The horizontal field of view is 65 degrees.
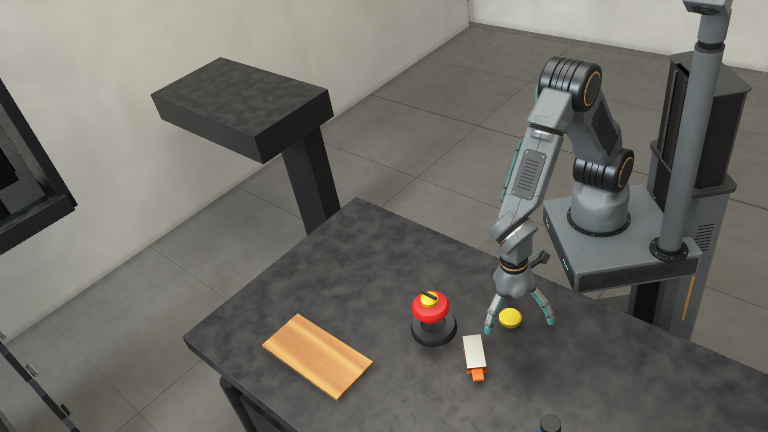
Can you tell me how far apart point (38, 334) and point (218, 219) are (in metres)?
1.02

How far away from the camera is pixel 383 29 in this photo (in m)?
4.05

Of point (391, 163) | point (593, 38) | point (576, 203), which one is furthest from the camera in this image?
point (593, 38)

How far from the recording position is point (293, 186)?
2.83 m

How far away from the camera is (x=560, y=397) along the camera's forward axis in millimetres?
1232

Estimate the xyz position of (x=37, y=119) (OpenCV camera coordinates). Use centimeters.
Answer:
(-150.4, -41.9, 260.1)

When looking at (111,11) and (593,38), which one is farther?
(593,38)

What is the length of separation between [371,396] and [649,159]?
2.42 metres

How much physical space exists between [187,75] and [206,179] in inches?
29.40

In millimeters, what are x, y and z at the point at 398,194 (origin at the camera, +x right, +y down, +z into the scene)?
(78, -116, 3242)

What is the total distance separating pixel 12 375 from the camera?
8.742 feet

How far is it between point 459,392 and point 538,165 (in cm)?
50.7

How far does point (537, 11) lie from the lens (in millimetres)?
4397

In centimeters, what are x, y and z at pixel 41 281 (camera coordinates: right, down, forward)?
(-163.1, 31.2, 285.4)

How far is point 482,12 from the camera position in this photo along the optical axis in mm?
4724

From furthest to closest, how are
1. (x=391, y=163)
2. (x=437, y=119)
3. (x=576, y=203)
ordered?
1. (x=437, y=119)
2. (x=391, y=163)
3. (x=576, y=203)

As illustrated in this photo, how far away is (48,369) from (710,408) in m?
2.62

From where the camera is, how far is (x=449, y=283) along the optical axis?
1523 mm

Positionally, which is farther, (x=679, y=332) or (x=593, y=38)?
(x=593, y=38)

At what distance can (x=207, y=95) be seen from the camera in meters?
2.58

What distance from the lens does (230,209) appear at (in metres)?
3.38

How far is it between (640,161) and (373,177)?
56.26 inches

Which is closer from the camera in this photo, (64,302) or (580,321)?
(580,321)
